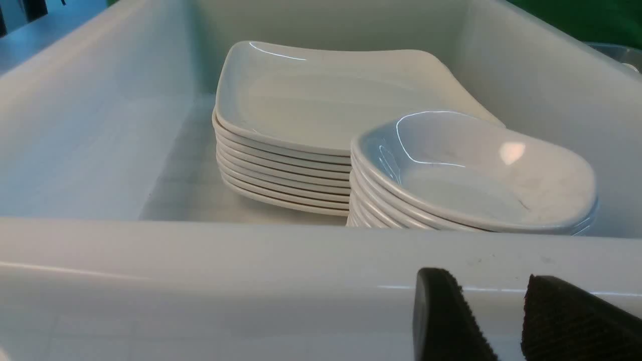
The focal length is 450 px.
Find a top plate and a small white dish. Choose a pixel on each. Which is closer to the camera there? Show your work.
Top plate: pixel (304, 97), depth ≈ 45.3 cm
Small white dish: pixel (484, 176), depth ≈ 28.8 cm
Depths: 28.8 < 45.3
Closer: small white dish
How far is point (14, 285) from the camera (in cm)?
13.0
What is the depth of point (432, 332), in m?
0.087
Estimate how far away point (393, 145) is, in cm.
29.3
